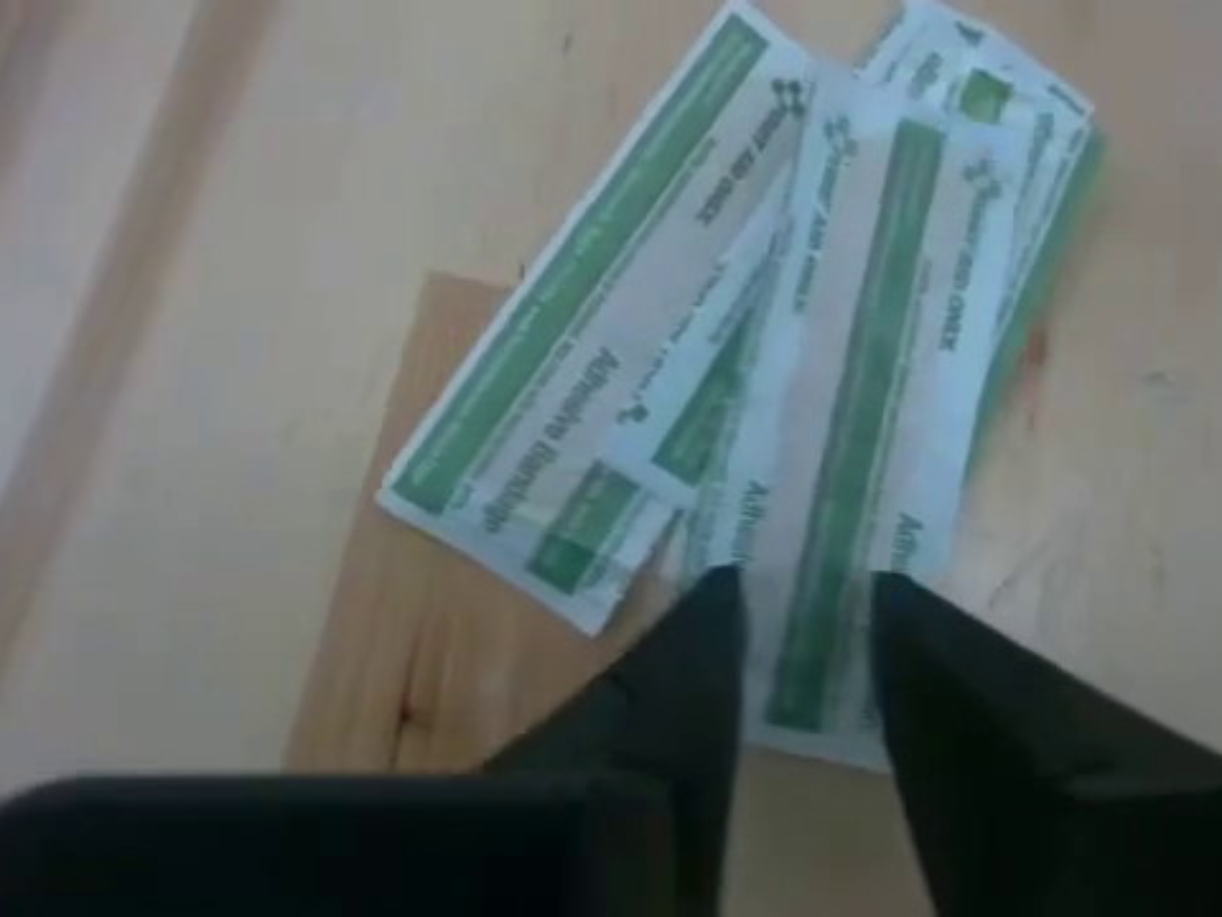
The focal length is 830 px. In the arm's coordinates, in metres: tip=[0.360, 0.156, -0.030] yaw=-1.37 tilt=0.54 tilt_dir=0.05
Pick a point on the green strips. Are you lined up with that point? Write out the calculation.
Green strips: pixel (777, 406)
Going straight down, the gripper lands at: (810, 601)
Offset right in the picture ~ -0.007 m
Offset up in the picture ~ 0.021 m
Picture right, in the arm's axes = (cos(yaw), sin(yaw)) = (cos(-1.37), sin(-1.37)) = (0.199, -0.980)
Picture up, in the arm's axes = (-sin(yaw), cos(yaw)) = (0.980, 0.199)
Move = offset right * picture right + offset up * picture up = -0.007 * (0.199, -0.980) + 0.021 * (0.980, 0.199) = (0.019, 0.011) m
New position = tip + move = (0.360, 0.156) + (0.019, 0.011) = (0.379, 0.167) m
Distance to move = sqrt(0.019**2 + 0.011**2) = 0.022 m
Lined up (within 0.02 m)? 0.022 >= 0.02, so no
